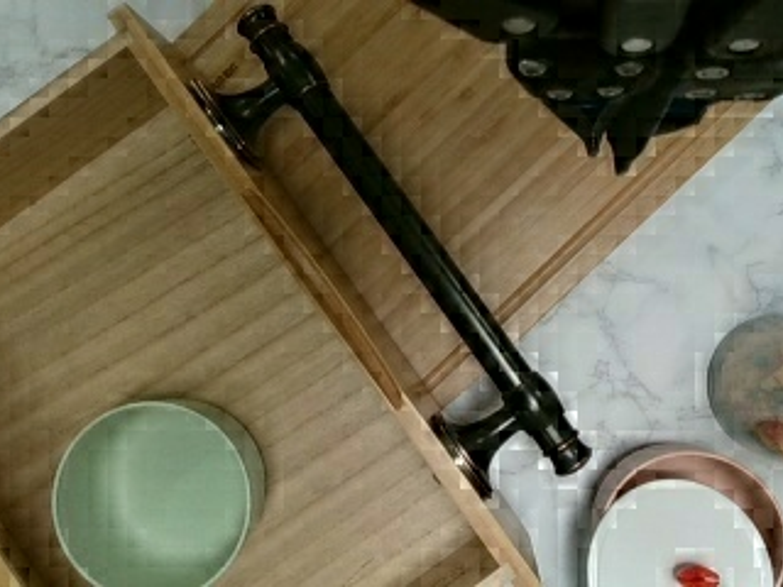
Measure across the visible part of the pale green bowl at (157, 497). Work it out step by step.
Physical span ≈ 11.2 cm
Edge pixels: (52, 492), (263, 492)
Apparent span = 263 - 52 = 211 px
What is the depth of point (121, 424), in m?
0.452
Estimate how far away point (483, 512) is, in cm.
38.4
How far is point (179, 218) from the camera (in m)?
0.476
